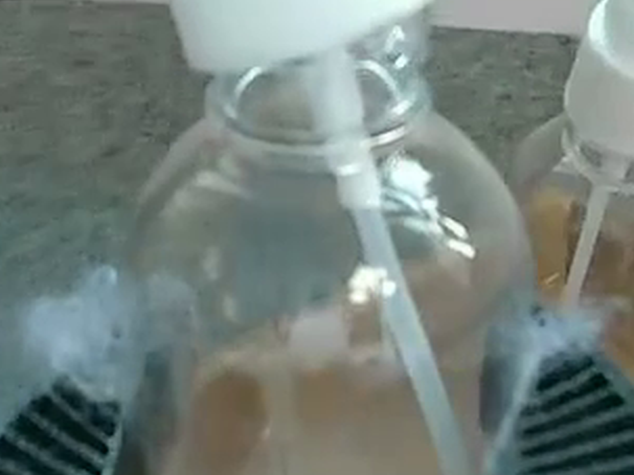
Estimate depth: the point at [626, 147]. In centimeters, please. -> Depth: 15 cm.
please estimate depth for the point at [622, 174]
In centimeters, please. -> 16 cm or so.
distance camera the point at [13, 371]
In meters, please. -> Approximately 0.25 m.
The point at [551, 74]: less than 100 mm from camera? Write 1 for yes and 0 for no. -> 0
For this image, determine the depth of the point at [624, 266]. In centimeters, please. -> Its depth is about 17 cm.
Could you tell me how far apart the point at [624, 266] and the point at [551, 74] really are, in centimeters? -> Straight line: 17 cm.
